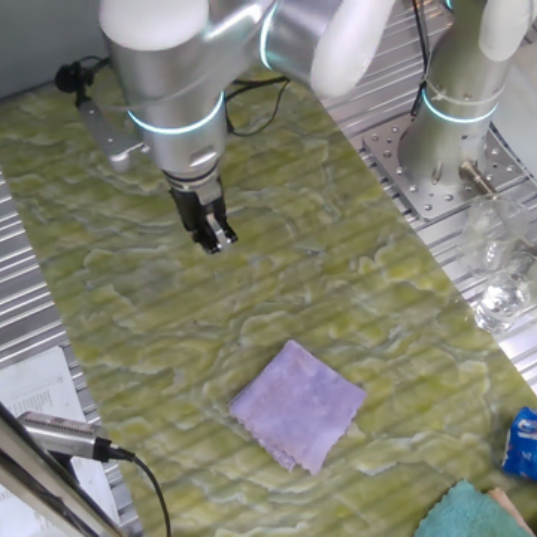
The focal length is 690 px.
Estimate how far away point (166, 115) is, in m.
0.667
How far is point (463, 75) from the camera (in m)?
1.036
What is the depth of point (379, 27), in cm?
65.5
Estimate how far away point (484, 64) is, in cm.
101.0
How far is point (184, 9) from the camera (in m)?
0.572
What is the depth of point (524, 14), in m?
0.943
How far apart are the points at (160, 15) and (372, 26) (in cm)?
19.8
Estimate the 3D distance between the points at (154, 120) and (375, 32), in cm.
22.9
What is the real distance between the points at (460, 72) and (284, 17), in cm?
47.6
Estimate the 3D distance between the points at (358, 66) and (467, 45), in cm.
40.1
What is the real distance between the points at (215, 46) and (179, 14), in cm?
6.3
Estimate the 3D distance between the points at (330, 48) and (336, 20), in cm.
2.5
